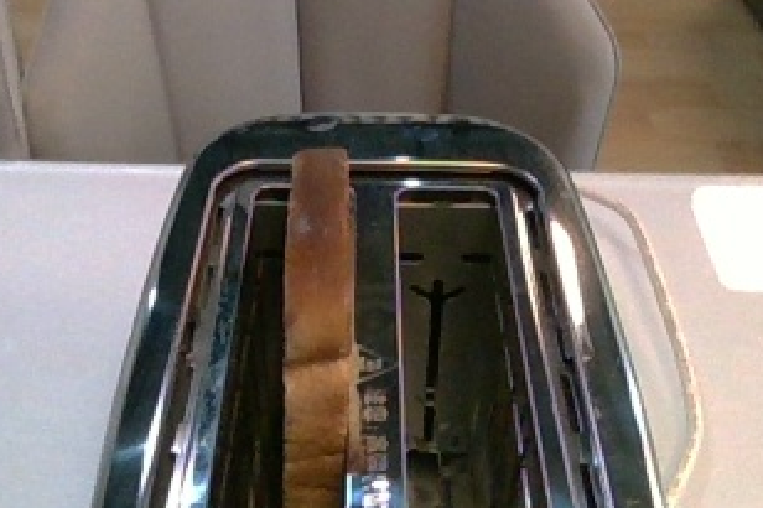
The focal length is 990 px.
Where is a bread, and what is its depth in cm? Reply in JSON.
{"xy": [320, 330], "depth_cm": 27.2}
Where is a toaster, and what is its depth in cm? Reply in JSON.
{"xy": [375, 392], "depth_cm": 28.7}
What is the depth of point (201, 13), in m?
0.867
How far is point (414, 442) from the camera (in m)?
0.458
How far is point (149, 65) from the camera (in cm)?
85.4
